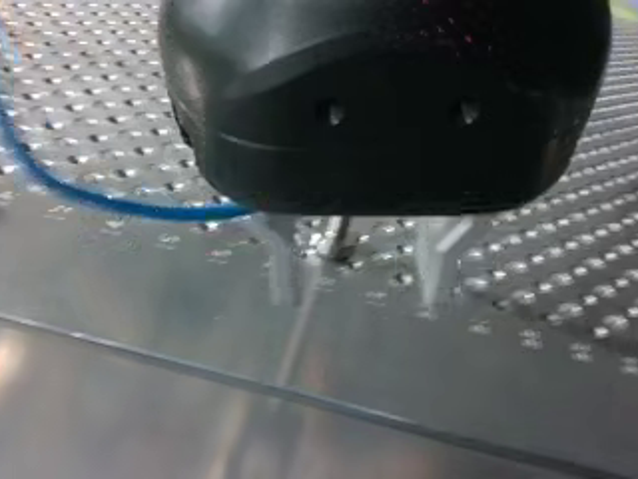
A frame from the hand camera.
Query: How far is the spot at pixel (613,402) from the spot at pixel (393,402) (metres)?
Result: 0.083 metres.
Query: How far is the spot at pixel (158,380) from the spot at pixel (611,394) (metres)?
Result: 0.155 metres.
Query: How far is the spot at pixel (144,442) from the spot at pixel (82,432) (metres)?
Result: 0.016 metres.
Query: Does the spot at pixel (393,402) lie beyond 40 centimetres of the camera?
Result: No.
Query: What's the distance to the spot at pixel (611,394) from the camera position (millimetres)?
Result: 214 millimetres.
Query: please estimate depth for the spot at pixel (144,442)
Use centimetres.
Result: 15.6 centimetres.
